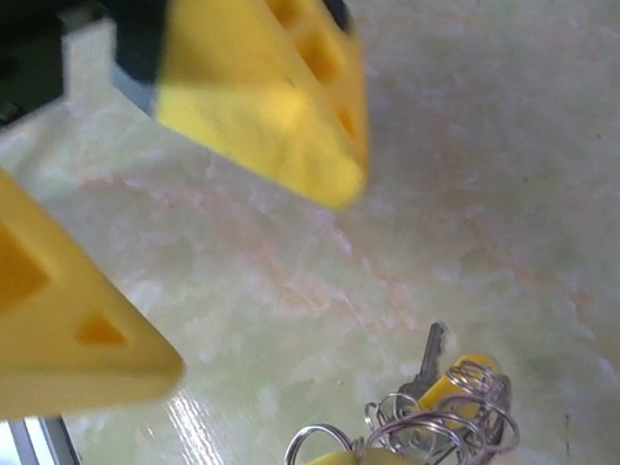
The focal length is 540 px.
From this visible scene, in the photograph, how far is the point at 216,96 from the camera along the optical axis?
12.7 cm

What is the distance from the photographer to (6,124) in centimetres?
13.3

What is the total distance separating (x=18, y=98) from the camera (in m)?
0.132

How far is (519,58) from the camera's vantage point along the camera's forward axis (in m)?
0.325

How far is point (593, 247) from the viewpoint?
0.872 feet

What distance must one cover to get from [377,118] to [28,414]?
28.8 cm

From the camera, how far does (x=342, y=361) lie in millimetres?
279

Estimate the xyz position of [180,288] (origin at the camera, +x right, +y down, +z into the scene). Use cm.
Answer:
(-7.7, 3.4, 32.5)

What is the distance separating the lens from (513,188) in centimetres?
29.2

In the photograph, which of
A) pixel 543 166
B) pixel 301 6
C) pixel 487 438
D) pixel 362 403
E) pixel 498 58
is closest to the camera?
pixel 301 6

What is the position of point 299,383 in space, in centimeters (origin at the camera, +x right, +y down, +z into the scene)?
(-0.5, 8.0, 28.1)

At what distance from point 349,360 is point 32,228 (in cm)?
22.4

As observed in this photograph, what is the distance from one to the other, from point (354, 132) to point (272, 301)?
0.658ft

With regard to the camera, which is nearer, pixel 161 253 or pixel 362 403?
pixel 362 403

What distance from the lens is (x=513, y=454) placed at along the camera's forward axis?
23.7cm

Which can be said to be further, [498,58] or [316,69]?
[498,58]

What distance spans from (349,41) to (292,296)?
0.198 metres

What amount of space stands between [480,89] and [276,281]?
0.554 ft

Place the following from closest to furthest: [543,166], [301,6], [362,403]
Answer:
[301,6] → [362,403] → [543,166]

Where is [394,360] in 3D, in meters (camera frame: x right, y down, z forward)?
(0.044, 0.066, 0.271)

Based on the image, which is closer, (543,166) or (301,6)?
(301,6)

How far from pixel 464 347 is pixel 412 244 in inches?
2.51

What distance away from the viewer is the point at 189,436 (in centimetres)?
28.6
